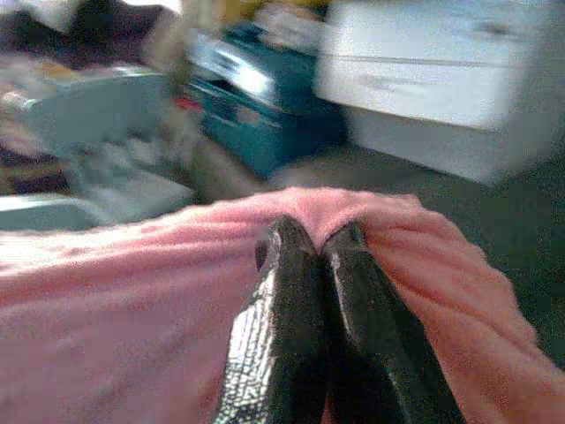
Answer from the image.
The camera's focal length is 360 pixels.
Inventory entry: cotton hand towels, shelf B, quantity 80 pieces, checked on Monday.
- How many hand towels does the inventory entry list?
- The entry lists 80 pieces.
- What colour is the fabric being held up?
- Pink
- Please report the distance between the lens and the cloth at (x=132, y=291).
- 10.5 cm
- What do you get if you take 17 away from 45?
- 28
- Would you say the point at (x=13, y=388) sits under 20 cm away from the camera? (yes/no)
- yes
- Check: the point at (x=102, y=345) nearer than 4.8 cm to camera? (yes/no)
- no
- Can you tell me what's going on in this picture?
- A gripper is holding a piece of fabric in a cluttered room, with a chair and drawers blurred in the background.
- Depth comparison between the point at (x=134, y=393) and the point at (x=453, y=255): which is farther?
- the point at (x=453, y=255)
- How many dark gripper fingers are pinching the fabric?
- Two dark gripper fingers are pinching the fabric.
